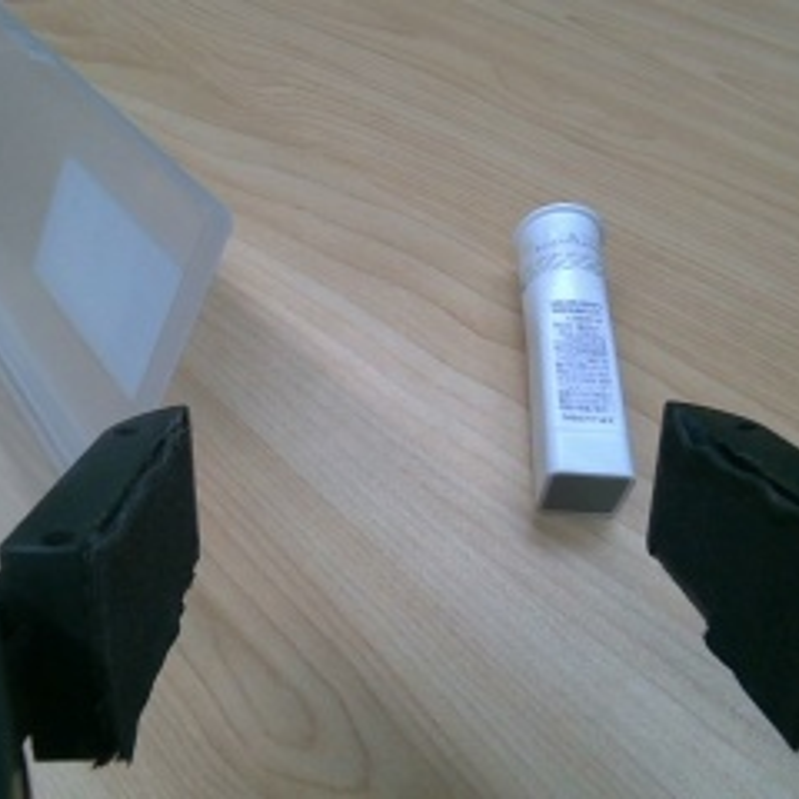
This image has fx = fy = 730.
| white tube pixel | x=570, y=354 |
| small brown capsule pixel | Small brown capsule not visible |
